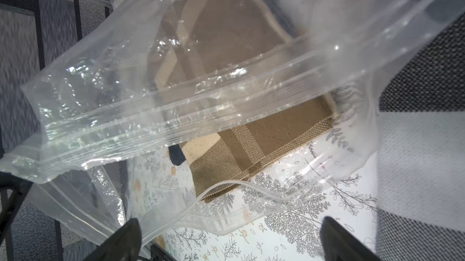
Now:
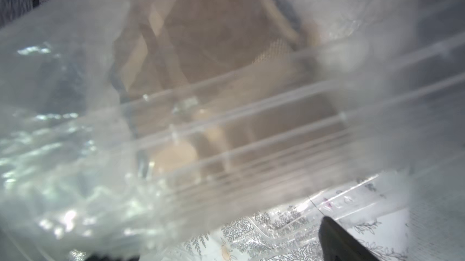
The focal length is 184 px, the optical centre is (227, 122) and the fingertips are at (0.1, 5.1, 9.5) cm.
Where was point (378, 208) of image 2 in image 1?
[358, 164]
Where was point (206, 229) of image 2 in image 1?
[230, 200]
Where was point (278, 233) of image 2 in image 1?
[286, 193]
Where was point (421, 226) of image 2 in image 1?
[383, 172]
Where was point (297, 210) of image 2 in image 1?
[300, 174]
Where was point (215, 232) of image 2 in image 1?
[238, 201]
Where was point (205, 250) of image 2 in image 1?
[230, 216]
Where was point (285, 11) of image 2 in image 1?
[283, 24]
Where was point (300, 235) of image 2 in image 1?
[303, 193]
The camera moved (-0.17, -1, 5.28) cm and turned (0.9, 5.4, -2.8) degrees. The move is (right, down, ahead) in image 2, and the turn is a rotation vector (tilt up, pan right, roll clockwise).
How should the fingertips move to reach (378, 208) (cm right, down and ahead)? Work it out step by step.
Match in image 1: (358, 164)
Lens distortion: small
Without the rotation = (358, 164) rotated by (-0.9, -5.4, 2.8) degrees = (332, 170)
Disparity in x = 332 - 378 = -46 px
Pixels from centre = 332 - 227 = 105 px
Depth = (focal length × move right - pixels from centre × move ahead) / disparity = (184 × (-0.17) - 105 × 5.28) / (-46) = (-31.28 - 554.4) / (-46) = -585.68 / (-46) = 12.7 cm
Right of the camera ≈ 10.4 cm
Down from the camera ≈ 5.5 cm
Offset = (right, down, depth) - fingertips = (10.4, 5.5, 12.7) - (0.1, 5.1, 9.5) = (10.3, 0.4, 3.2) cm
Between the fingers? no
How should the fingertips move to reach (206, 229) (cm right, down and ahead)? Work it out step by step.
Match in image 1: (230, 200)
Lens distortion: small
Without the rotation = (230, 200) rotated by (-0.9, -5.4, 2.8) degrees = (209, 203)
Disparity in y = 203 - 229 = -26 px
Pixels from centre = 203 - 122 = 81 px
Depth = (focal length × move down - pixels from centre × move ahead) / disparity = (184 × (-1) - 81 × 5.28) / (-26) = (-184 - 427.68) / (-26) = -611.68 / (-26) = 23.5 cm
Right of the camera ≈ -2.7 cm
Down from the camera ≈ 12.8 cm
Offset = (right, down, depth) - fingertips = (-2.7, 12.8, 23.5) - (0.1, 5.1, 9.5) = (-2.8, 7.7, 14.0) cm
Between the fingers? no
